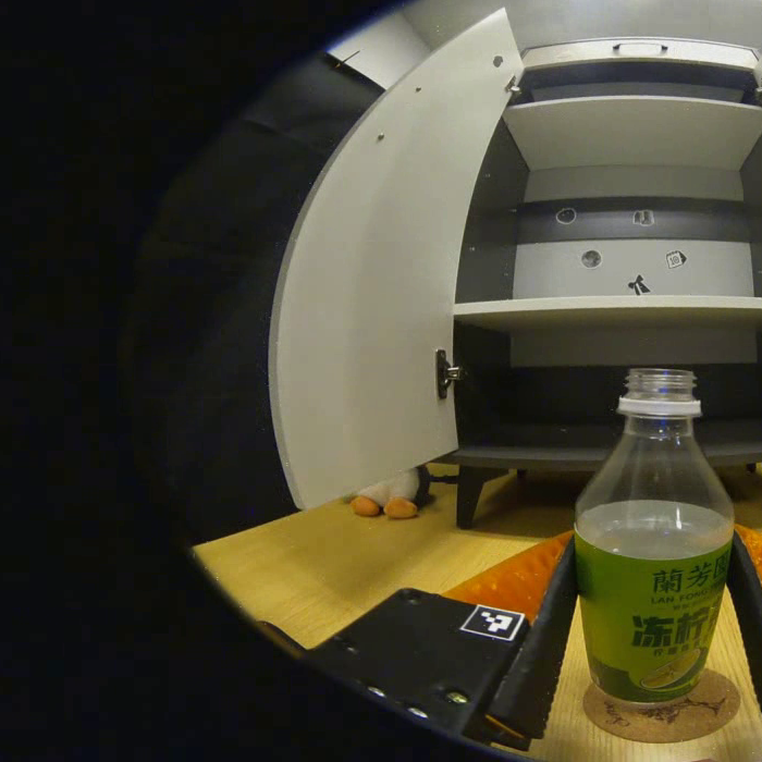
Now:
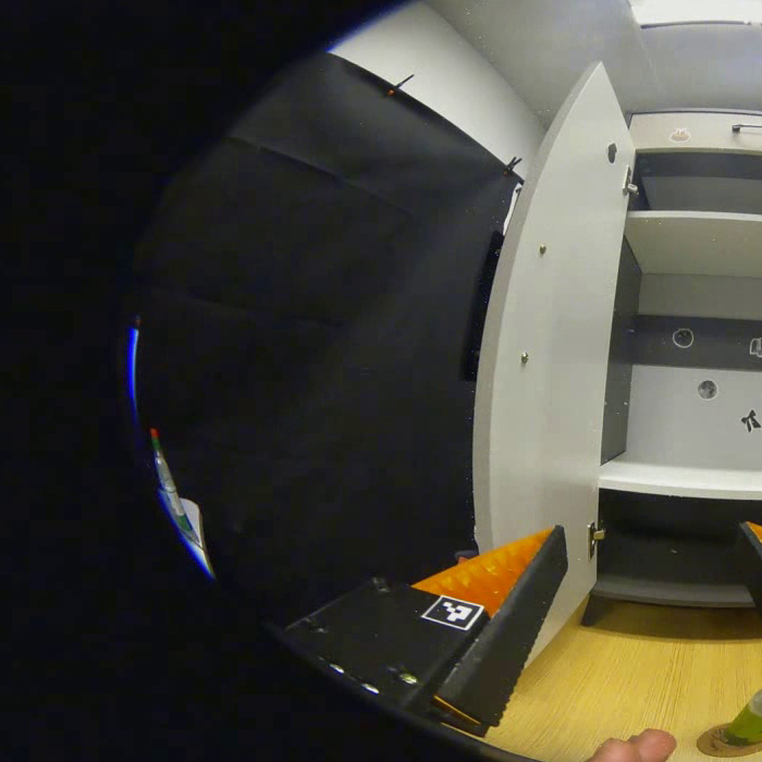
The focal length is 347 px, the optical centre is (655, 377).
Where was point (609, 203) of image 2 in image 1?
[492, 88]
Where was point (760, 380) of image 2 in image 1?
[645, 247]
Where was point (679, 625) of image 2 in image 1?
hidden
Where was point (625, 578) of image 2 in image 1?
[501, 448]
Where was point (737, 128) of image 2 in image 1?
[617, 46]
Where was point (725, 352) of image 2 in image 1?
[608, 224]
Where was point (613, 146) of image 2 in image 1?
[499, 57]
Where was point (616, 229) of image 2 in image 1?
[497, 109]
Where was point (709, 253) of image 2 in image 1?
[588, 138]
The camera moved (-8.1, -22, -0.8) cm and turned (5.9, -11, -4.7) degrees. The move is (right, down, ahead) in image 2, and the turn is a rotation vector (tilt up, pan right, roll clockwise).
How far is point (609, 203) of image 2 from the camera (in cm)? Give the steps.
Match in image 1: (492, 88)
Lens distortion: too large to triangulate
Estimated depth ~ 38.9 cm
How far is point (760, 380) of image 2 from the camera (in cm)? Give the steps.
Match in image 1: (645, 247)
Lens distortion: too large to triangulate
Estimated depth ~ 66.6 cm
